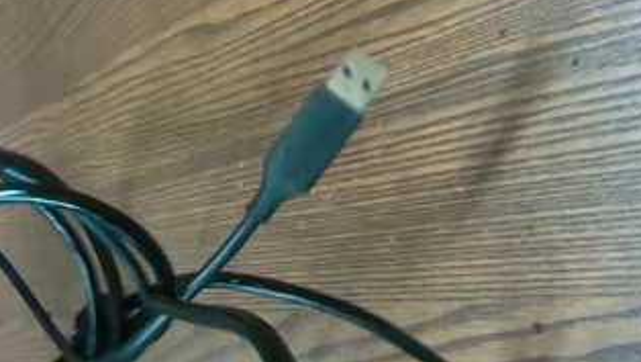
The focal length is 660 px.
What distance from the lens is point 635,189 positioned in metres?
0.22

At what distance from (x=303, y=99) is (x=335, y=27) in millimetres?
38

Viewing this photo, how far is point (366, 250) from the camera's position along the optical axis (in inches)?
11.80

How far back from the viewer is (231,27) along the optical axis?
33.3 centimetres

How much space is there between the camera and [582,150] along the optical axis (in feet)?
0.74

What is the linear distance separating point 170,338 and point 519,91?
28.4cm

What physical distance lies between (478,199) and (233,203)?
0.15 metres

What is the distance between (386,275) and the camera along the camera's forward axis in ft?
0.96

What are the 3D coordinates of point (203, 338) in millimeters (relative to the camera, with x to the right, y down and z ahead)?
(-70, 94, 398)

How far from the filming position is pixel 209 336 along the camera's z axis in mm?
394

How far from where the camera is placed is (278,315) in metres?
0.35

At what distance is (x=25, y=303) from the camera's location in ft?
1.88

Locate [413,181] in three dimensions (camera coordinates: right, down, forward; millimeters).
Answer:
(38, 0, 275)

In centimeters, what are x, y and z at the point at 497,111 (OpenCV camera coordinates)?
(6.5, -2.6, 24.4)

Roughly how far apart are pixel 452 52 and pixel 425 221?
0.07m

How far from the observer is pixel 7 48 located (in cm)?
51.5

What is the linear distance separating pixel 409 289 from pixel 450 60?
9.9cm

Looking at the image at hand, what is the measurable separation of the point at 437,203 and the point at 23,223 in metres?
0.41
